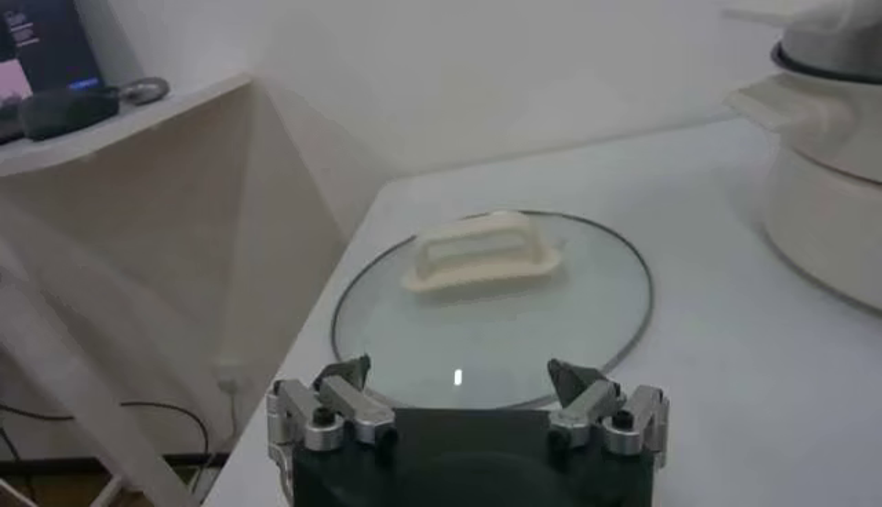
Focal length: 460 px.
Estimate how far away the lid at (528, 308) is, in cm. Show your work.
Real size ~ 26.6 cm
Edges: (335, 352), (651, 281)
Size in the image = sqrt((651 - 335)**2 + (352 - 281)**2) = 324 px
Distance = focal length * real size / size in the image = 460 * 26.6 / 324 = 37.8 cm
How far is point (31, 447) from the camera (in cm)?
120.7
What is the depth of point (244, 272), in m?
0.884
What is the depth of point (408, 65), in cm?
64.2
